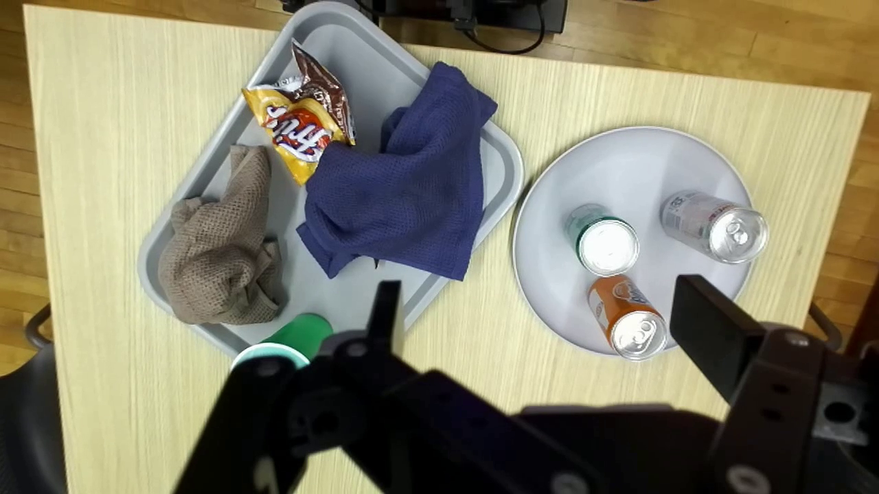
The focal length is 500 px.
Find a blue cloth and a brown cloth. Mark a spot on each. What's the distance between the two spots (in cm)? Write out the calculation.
Blue cloth: at (406, 193), depth ~ 50.6 cm
Brown cloth: at (220, 260), depth ~ 52.5 cm
Difference in the image plane ~ 20.7 cm
Depth difference = 52.5 - 50.6 = 1.9 cm
Distance = sqrt(difference in the image plane**2 + depth difference**2) = sqrt(20.7**2 + 1.9**2) = 20.8 cm
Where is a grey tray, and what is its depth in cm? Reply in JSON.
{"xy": [329, 35], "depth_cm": 53.5}
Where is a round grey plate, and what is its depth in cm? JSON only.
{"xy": [549, 274], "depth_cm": 58.2}
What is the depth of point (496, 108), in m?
0.529
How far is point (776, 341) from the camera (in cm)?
11.1
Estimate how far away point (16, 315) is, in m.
1.455
